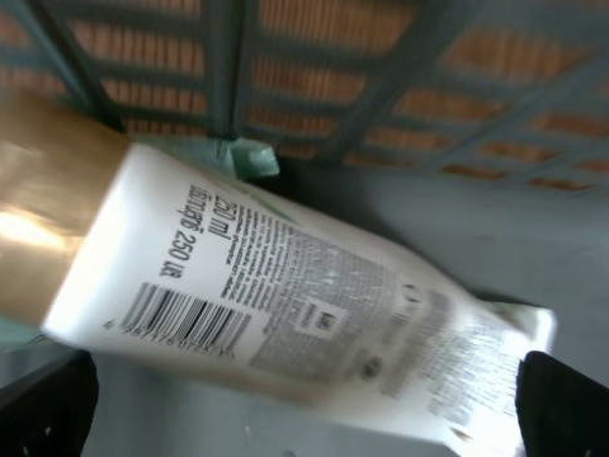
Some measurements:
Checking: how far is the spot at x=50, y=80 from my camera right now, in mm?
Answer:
100 mm
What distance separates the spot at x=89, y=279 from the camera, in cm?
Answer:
7.9 cm
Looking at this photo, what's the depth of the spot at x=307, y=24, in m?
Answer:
0.073 m
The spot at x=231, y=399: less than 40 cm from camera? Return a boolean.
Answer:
true
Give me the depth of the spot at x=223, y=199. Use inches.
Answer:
3.8 in
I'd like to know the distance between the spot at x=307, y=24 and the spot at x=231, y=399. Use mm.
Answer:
135 mm
